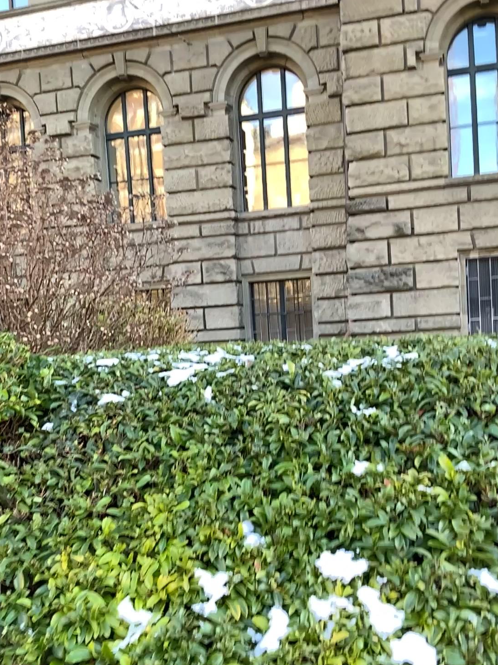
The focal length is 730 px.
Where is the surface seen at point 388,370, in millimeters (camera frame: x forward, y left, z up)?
(3068, -592, -161)

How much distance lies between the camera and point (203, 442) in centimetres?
272

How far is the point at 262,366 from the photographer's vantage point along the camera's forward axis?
3324mm

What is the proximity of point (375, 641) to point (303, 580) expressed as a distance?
29 centimetres

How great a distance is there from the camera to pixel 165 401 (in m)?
3.02

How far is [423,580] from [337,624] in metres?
0.29

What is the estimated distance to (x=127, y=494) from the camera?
8.39 ft

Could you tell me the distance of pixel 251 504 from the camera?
241 cm

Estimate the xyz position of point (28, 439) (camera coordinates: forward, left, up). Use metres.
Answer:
(2.88, 0.88, -0.42)

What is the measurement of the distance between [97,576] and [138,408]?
0.90 metres

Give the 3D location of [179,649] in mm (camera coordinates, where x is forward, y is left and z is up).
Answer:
(1991, 193, -878)

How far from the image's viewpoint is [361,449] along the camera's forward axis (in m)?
2.59

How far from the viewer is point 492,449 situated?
2489 mm

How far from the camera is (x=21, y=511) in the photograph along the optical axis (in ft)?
8.41

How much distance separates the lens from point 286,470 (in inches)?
99.3
